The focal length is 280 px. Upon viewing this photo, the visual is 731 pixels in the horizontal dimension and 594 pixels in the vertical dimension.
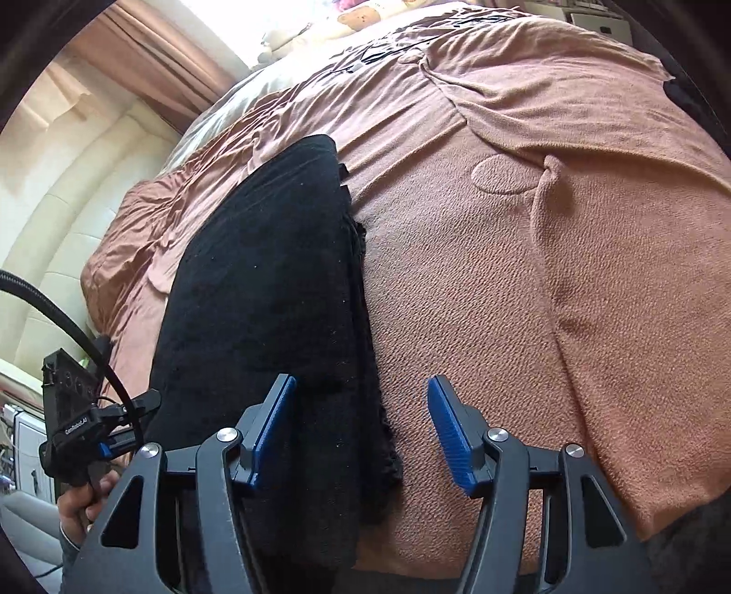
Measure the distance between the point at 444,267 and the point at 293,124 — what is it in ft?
1.573

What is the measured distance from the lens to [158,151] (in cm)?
117.8

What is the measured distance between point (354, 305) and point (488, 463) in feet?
0.418

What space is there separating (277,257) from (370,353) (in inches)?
3.69

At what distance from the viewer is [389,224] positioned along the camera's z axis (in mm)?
216

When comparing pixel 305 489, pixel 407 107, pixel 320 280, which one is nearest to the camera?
pixel 305 489

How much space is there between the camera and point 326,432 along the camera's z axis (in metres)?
0.136

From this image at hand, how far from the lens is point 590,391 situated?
0.344ft

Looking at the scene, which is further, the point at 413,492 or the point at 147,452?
the point at 413,492

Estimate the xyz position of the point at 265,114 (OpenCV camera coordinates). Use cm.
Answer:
(-27.2, -56.9, 65.3)

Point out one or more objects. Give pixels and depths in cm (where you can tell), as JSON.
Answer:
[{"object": "pants", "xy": [265, 274], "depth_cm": 19.2}, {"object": "cream padded wall", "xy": [55, 206]}, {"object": "blanket", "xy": [548, 274], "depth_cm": 13.6}]

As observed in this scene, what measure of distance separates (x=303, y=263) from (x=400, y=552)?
0.600 ft

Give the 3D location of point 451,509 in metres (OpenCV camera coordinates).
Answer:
(0.044, 0.096, 0.113)

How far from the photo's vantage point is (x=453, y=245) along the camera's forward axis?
0.593 ft

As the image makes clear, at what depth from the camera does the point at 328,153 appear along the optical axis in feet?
0.837

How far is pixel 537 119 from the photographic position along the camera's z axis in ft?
0.617

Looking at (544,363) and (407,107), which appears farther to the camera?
(407,107)

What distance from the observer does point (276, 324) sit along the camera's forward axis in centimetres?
17.0
